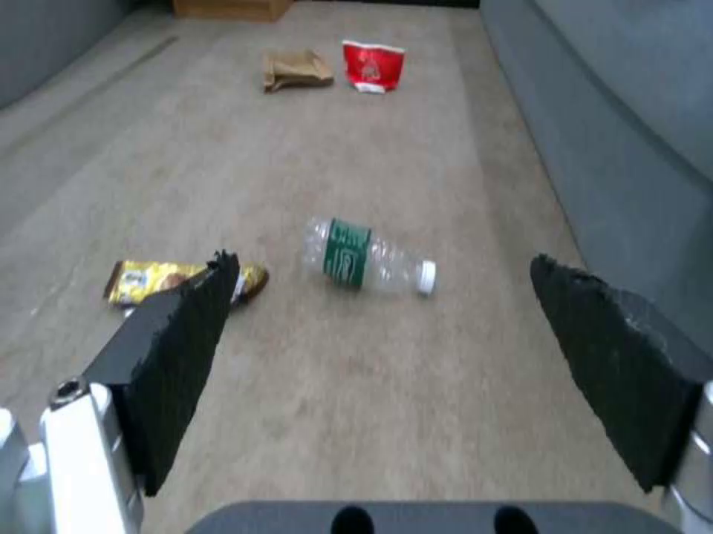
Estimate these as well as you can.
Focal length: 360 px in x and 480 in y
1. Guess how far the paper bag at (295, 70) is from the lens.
It's about 93.7 centimeters away.
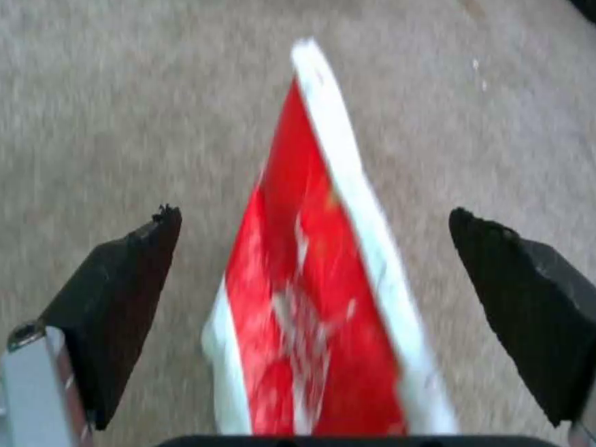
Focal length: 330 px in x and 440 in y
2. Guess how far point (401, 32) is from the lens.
It's about 36.1 centimeters away.
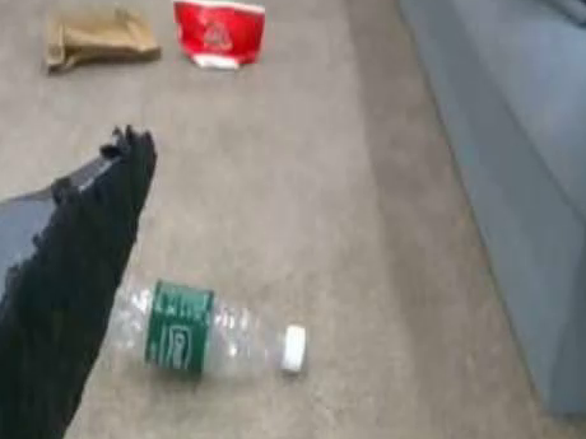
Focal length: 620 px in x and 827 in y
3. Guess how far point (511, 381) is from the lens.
It's about 61.7 centimeters away.
